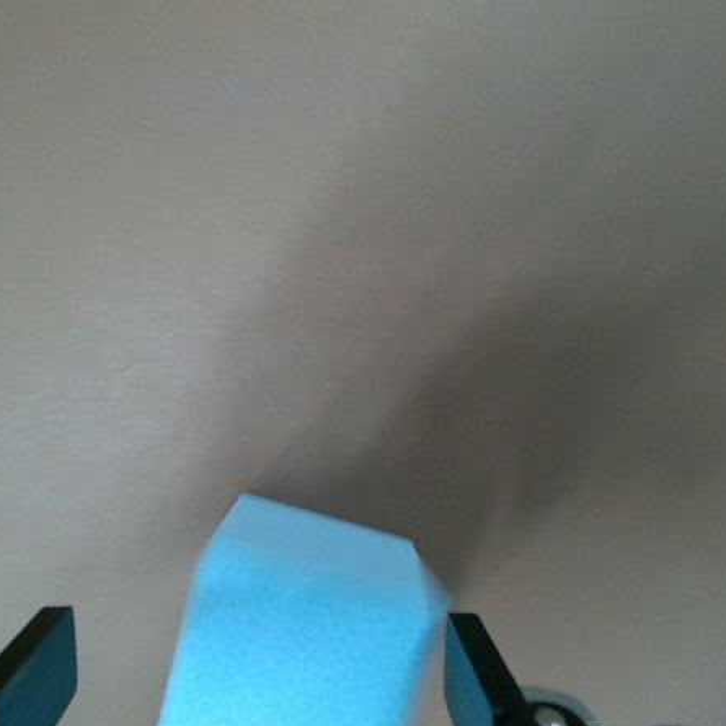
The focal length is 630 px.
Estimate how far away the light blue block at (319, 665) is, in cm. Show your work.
Physical size ≈ 5.9 cm
Opposite edges: (184, 627), (418, 693)
Size in pixels = √((418 − 184)² + (693 − 627)²) = 243 px
Depth = focal length × physical size / size in pixels = 630 × 5.9 / 243 = 15.3 cm
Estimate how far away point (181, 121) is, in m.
0.203
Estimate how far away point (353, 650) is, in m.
0.150
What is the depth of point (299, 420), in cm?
21.2
